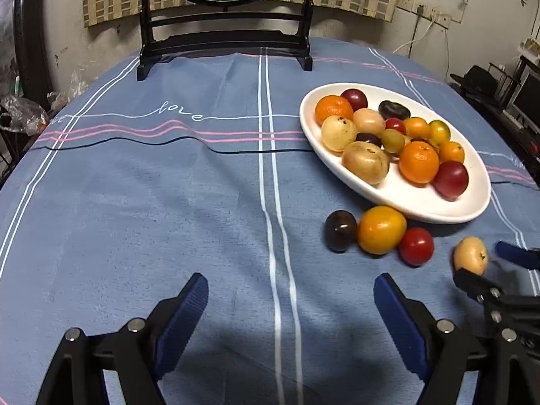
(1) If the robot picked up the dark wooden stand at (226, 38), which horizontal direction would it need to carry it to reach the yellow-orange fruit at (382, 229)?
Solution: right
(2) In the picture, would the dark wooden stand at (226, 38) be moved right or left to get to the dark plum?
Solution: right
(3) camera-relative depth of the dark wooden stand at (226, 38) versus the dark plum: closer or farther?
Solution: farther
(4) quick one: does the red fruit at (416, 246) move right or left to get to the dark wooden stand at (226, 38)?
Solution: left
(5) Along the camera's depth axis, is the dark wooden stand at (226, 38) closer or farther than the red fruit at (416, 246)?
Solution: farther
(6) The yellow-orange fruit at (382, 229) stays where it is. Does the dark wooden stand at (226, 38) need to move up or down in the image to get there?
Solution: down
